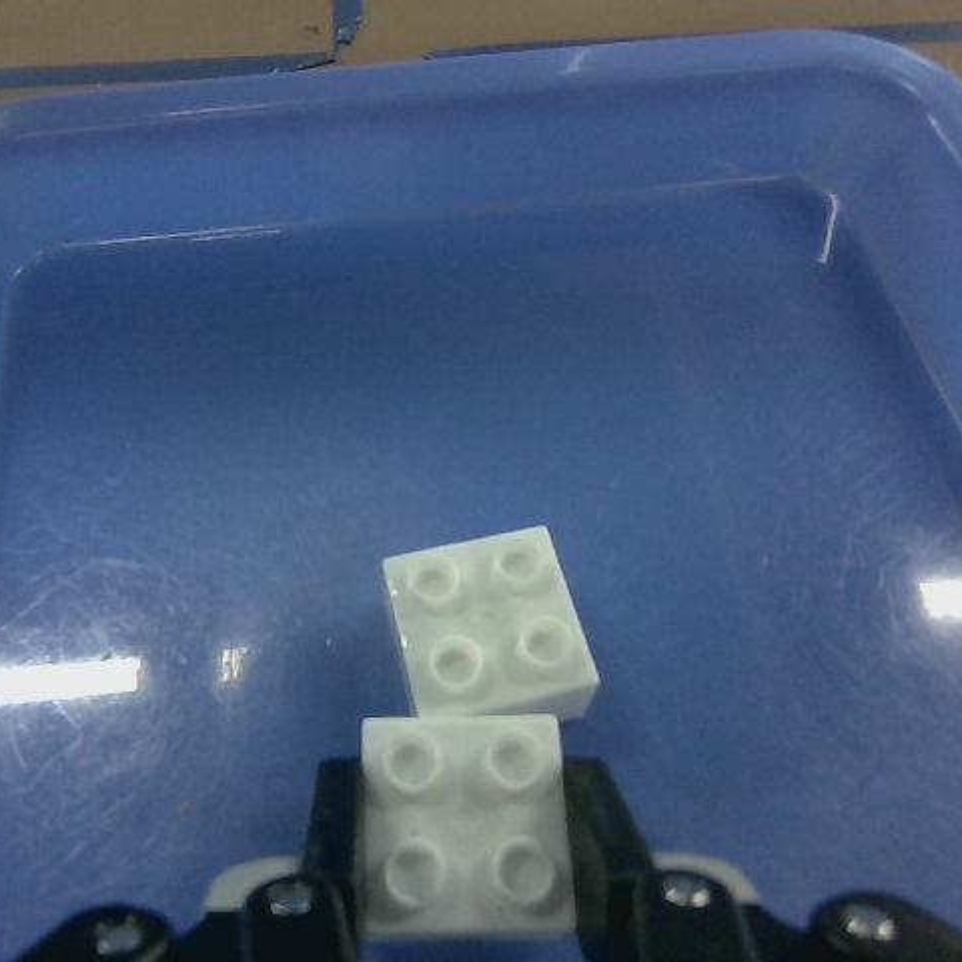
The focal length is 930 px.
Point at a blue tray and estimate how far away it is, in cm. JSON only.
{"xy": [181, 351], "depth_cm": 22.5}
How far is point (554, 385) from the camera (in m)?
0.22
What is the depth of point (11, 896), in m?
0.16
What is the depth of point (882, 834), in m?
0.16
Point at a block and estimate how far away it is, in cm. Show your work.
Location: (484, 612)
Opposite edges: (403, 654), (578, 617)
Apparent size = sqrt((578 - 403)**2 + (654 - 617)**2) = 179 px
Real size ~ 3.2 cm
Depth = focal length * real size / apparent size = 930 * 3.2 / 179 = 16.6 cm
